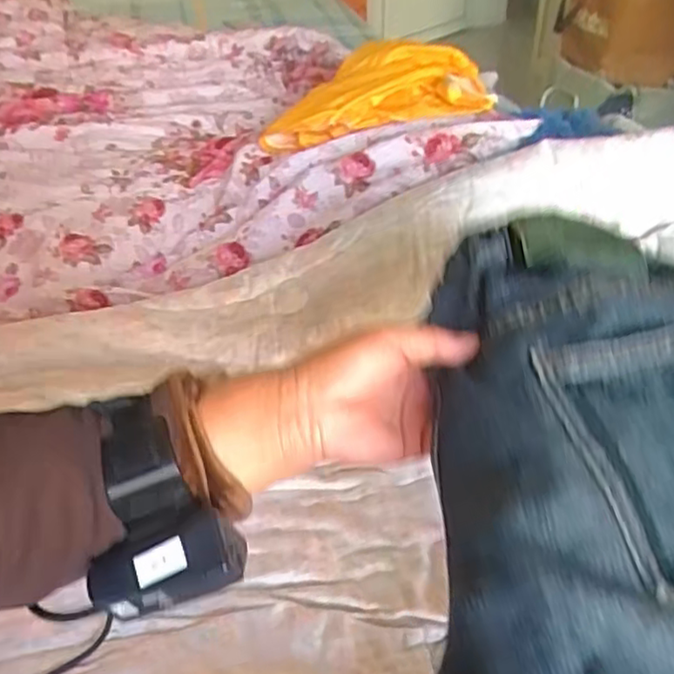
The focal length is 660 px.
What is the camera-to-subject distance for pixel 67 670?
0.516 metres

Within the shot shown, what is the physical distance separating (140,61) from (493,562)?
136.6 centimetres

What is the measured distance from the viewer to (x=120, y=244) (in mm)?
883

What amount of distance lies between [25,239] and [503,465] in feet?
2.575

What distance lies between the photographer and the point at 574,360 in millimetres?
328

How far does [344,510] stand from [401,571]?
87 mm

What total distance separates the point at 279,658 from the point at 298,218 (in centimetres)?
50.2

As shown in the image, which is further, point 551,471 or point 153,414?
point 153,414

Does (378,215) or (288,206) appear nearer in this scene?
(378,215)

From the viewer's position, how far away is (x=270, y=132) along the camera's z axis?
944 mm

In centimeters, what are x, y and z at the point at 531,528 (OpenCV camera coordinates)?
(7.8, 7.6, 26.3)

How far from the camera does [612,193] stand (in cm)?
67.1

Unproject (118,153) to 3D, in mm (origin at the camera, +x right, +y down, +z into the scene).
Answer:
(-356, -299, 1071)

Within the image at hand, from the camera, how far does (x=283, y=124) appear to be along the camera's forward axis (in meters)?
0.922

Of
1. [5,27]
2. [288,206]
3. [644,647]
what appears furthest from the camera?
[5,27]

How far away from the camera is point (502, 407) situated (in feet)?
1.024

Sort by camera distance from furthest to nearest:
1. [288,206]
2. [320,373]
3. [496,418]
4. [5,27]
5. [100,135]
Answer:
[5,27]
[100,135]
[288,206]
[320,373]
[496,418]

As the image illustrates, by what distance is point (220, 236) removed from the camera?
34.12 inches

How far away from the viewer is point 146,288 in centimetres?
82.8

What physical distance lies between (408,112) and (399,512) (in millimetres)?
500

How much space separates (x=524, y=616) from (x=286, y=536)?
394mm

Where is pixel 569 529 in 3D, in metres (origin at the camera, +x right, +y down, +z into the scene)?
(0.093, 0.077, 0.263)

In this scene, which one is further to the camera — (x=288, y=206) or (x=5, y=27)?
(x=5, y=27)
